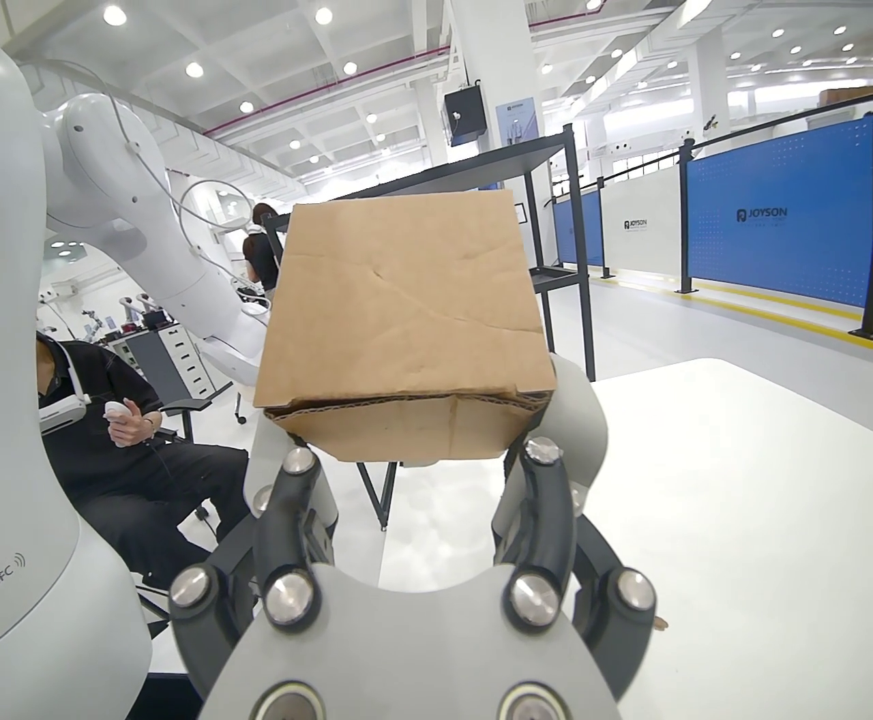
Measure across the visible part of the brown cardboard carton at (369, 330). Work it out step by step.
Actual size ~ 7.6 cm
Endpoints: (266, 336), (540, 321)
Size in the image = sqrt((540 - 266)**2 + (336 - 321)**2) = 274 px
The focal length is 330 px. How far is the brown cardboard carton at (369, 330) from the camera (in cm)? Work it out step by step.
Distance from the camera = focal length * actual size / size in the image = 330 * 7.6 / 274 = 9.2 cm
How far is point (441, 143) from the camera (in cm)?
549.3
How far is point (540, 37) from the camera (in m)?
4.195
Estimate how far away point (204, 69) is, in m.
4.545
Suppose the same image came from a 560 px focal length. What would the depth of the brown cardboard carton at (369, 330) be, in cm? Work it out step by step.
Distance from the camera = focal length * actual size / size in the image = 560 * 7.6 / 274 = 15.5 cm
